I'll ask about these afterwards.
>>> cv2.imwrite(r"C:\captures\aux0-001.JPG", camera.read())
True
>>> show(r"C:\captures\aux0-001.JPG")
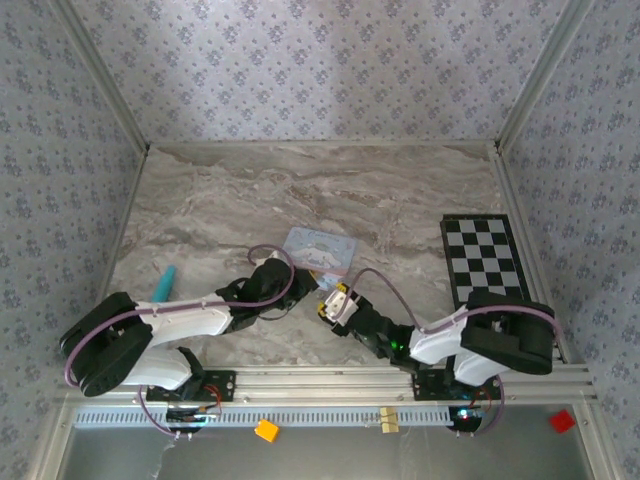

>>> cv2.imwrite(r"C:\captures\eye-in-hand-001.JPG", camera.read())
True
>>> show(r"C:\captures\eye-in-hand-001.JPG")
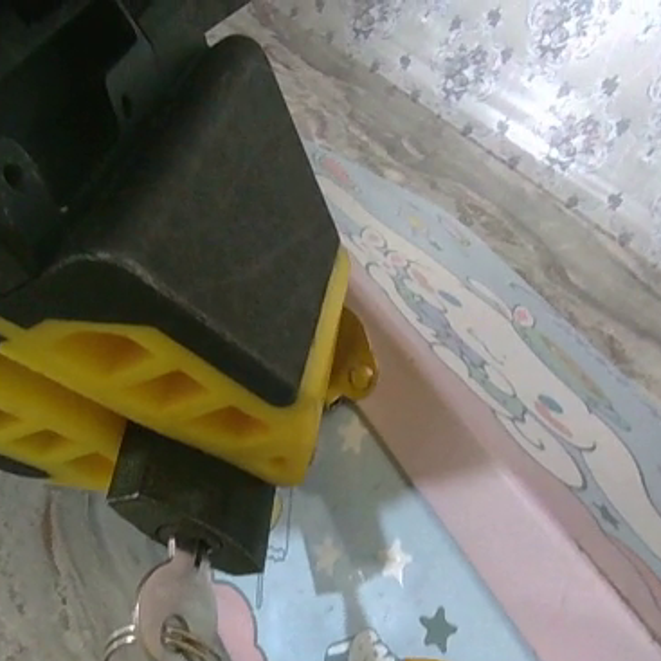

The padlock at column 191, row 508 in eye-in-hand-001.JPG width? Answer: approximately 0.014 m
